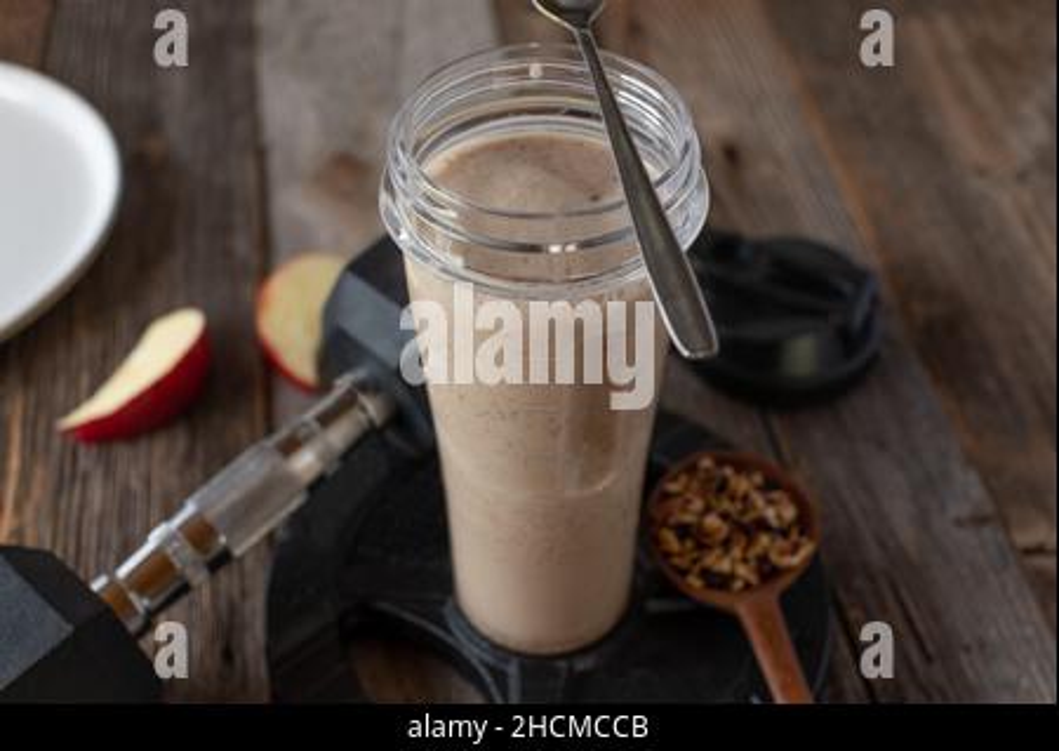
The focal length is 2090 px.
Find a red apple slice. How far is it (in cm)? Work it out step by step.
Pixel: (147, 382)
Opposite edges: (78, 439), (205, 328)
Apparent size = √((205 - 78)² + (439 - 328)²) = 169 px
Actual size ≈ 7.0 cm
Depth = focal length · actual size / apparent size = 2090 · 7.0 / 169 = 86.6 cm
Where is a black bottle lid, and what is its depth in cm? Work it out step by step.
Pixel: (787, 316)
Opposite edges: (690, 255), (867, 368)
Apparent size = √((867 - 690)² + (368 - 255)²) = 210 px
Actual size ≈ 8.9 cm
Depth = focal length · actual size / apparent size = 2090 · 8.9 / 210 = 88.6 cm
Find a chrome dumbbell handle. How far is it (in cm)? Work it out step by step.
Pixel: (241, 504)
Opposite edges: (114, 610), (375, 391)
Apparent size = √((375 - 114)² + (610 - 391)²) = 341 px
Actual size ≈ 12.5 cm
Depth = focal length · actual size / apparent size = 2090 · 12.5 / 341 = 76.6 cm
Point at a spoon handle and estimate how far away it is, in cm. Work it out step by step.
Pixel: (653, 227)
Opposite edges: (580, 29), (700, 359)
Apparent size = √((700 - 580)² + (359 - 29)²) = 351 px
Actual size ≈ 10.1 cm
Depth = focal length · actual size / apparent size = 2090 · 10.1 / 351 = 60.1 cm
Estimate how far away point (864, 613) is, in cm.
82.8
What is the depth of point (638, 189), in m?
0.615
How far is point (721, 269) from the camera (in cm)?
90.5
